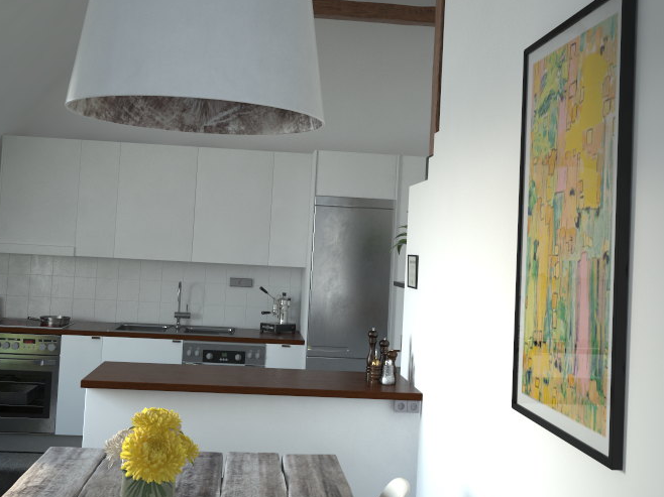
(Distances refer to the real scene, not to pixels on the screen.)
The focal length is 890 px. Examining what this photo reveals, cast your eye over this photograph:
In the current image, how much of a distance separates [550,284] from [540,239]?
169 mm

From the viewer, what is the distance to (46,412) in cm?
662

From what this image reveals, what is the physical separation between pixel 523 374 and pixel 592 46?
1.06 m

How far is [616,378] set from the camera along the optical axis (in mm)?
2147

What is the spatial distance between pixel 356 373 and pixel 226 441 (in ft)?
3.12

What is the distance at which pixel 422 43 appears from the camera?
7628mm

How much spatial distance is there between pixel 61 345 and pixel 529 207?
184 inches

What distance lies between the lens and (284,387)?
4.46 m

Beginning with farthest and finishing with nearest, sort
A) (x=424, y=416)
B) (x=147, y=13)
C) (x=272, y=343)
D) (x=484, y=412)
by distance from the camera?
(x=272, y=343), (x=424, y=416), (x=484, y=412), (x=147, y=13)

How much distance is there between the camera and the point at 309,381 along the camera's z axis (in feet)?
15.5

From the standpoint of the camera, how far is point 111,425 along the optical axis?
4.42 metres

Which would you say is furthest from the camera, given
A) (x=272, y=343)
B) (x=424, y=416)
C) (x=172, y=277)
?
(x=172, y=277)

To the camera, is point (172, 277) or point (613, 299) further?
point (172, 277)

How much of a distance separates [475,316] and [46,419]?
418cm

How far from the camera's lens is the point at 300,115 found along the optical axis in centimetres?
262

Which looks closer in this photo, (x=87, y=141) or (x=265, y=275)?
(x=87, y=141)

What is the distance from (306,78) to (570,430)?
117cm

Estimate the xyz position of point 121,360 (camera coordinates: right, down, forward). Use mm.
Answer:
(-1560, 828, 6668)

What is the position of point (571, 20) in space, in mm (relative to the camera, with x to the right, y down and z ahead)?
(678, -645, 2509)

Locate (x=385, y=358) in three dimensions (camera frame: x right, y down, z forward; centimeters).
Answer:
(29, 59, 486)

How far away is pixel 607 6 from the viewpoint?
2.26 m

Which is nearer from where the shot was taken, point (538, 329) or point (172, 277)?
point (538, 329)

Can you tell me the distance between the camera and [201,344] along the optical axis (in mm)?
6716
